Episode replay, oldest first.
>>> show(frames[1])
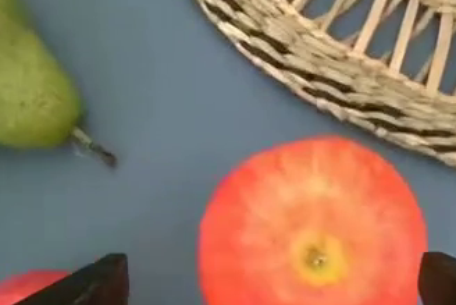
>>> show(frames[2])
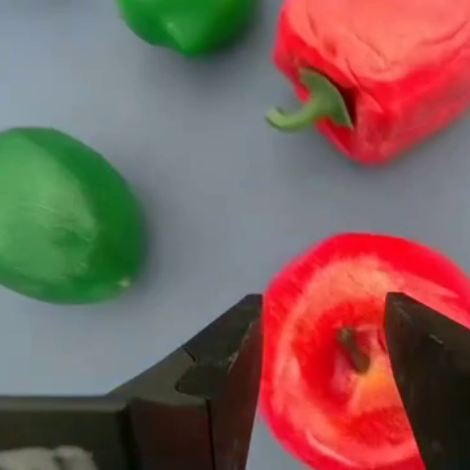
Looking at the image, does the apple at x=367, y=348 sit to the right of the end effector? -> Yes
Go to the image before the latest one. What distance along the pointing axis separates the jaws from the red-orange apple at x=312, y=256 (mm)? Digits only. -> 18
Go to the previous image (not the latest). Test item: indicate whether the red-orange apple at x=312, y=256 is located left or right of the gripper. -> right
